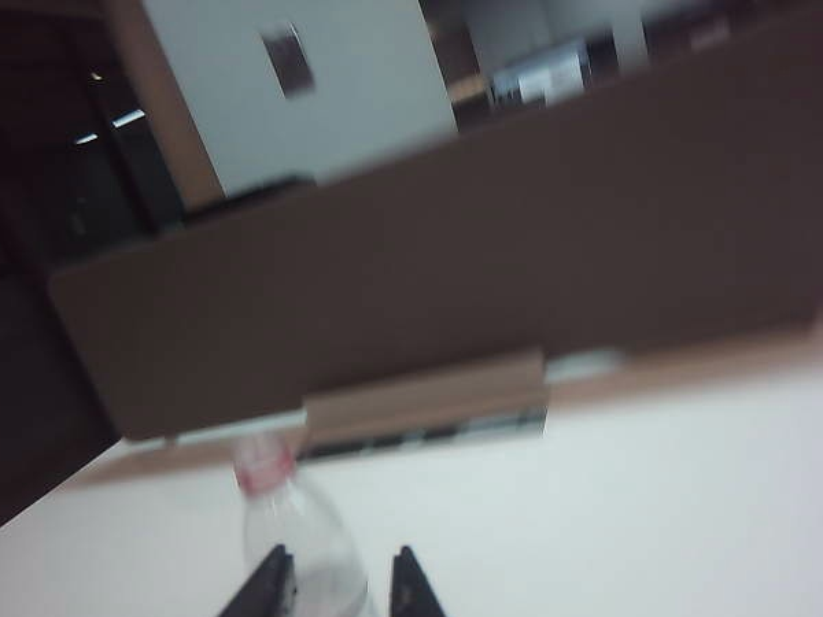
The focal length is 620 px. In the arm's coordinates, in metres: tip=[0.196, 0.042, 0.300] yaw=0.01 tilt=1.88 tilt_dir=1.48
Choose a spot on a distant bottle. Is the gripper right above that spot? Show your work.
Distant bottle: pixel (301, 542)
Going straight down, the gripper lands: below the picture
Gap right in the picture ≈ -0.089 m
Gap up in the picture ≈ 0.225 m
Picture right, in the arm's axes = (cos(yaw), sin(yaw)) = (cos(0.01), sin(0.01)) = (1.000, 0.010)
Picture up, in the arm's axes = (-sin(yaw), cos(yaw)) = (-0.010, 1.000)
Move = gap right * picture right + gap up * picture up = -0.089 * (1.000, 0.010) + 0.225 * (-0.010, 1.000) = (-0.091, 0.224) m
New position = tip + move = (0.196, 0.042) + (-0.091, 0.224) = (0.105, 0.266) m
Distance to move = sqrt((-0.091)^2 + 0.224^2) = 0.242 m
Lined up (within 0.02 m)? 0.242 >= 0.02, so no
